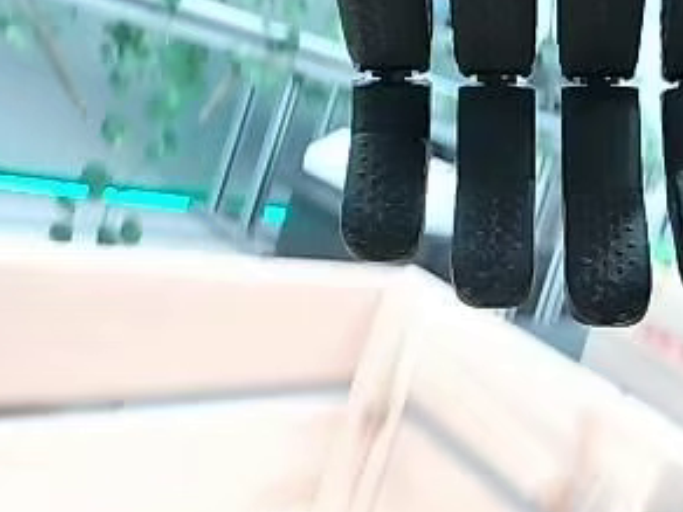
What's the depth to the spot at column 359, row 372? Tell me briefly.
Somewhere near 0.425 meters.
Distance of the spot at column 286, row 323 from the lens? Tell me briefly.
About 0.395 meters.
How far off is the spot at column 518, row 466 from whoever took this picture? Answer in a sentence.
The depth is 0.351 meters.
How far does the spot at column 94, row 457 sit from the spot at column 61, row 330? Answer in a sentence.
My estimate is 0.060 meters.
